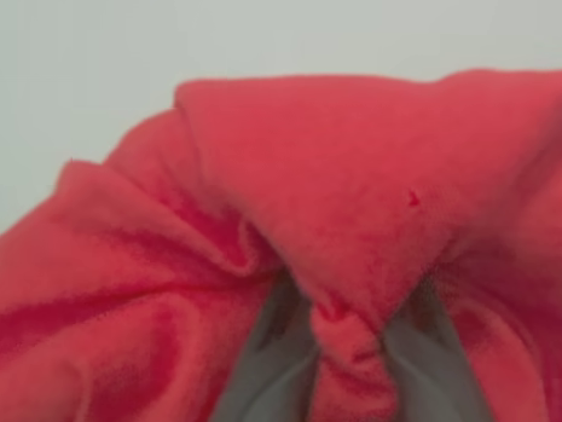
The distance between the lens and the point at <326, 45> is 480 mm.
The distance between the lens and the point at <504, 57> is 436 mm.
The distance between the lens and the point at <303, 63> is 489 mm.
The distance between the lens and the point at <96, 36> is 544 mm.
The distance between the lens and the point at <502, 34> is 433 mm.
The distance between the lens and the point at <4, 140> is 604 mm.
